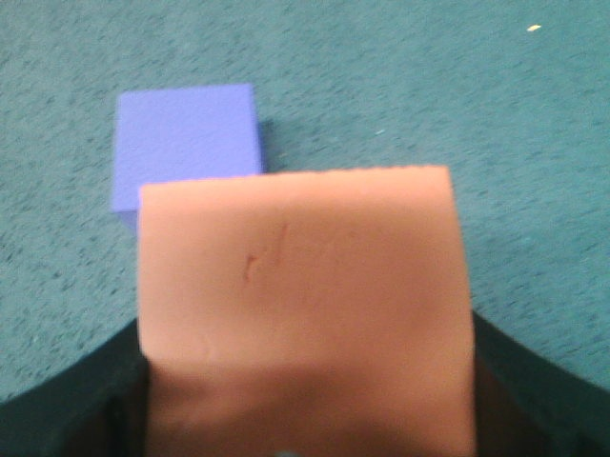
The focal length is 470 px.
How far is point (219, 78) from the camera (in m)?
0.29
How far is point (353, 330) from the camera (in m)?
0.08
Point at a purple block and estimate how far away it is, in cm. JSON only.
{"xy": [195, 132], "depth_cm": 20.4}
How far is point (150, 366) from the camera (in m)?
0.08
